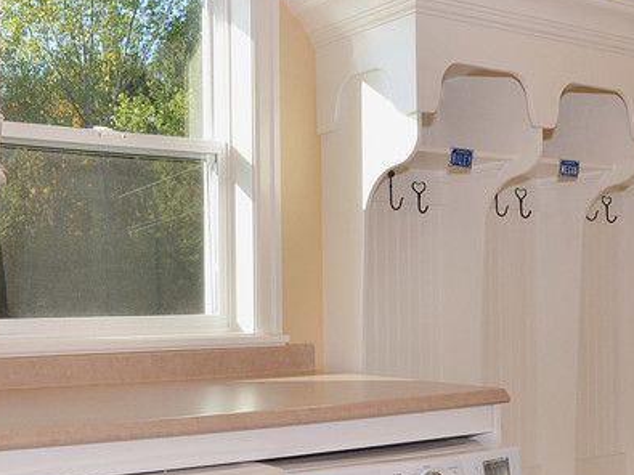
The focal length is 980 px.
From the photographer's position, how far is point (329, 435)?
2.01 metres

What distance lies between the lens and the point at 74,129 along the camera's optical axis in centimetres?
255

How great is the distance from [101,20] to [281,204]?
0.72 m

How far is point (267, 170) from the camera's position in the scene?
2814mm

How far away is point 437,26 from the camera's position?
2698mm

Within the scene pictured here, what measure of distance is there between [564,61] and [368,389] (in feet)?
4.15

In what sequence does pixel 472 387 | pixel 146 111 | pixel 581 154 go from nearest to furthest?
pixel 472 387
pixel 146 111
pixel 581 154

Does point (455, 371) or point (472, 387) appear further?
point (455, 371)

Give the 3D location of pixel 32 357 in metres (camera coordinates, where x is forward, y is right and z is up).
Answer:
(2.29, -0.68, -0.29)

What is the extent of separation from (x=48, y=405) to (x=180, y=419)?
1.15 ft

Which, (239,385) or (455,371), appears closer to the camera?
(239,385)

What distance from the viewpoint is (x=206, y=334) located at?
2.72m

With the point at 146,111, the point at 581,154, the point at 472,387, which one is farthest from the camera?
the point at 581,154

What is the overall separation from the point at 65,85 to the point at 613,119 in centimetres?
179

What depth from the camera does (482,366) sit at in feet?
10.5

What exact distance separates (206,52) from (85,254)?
28.6 inches

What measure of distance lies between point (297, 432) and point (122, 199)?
99 centimetres

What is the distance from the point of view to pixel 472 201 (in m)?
3.18

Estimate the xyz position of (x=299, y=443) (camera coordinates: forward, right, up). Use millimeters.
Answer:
(1954, -36, -411)

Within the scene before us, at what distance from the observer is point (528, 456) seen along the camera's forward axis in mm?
3481

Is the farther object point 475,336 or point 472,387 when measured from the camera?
point 475,336

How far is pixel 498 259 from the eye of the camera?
3477 mm

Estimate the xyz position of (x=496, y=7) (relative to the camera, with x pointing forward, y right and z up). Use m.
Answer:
(2.85, 0.47, 0.62)
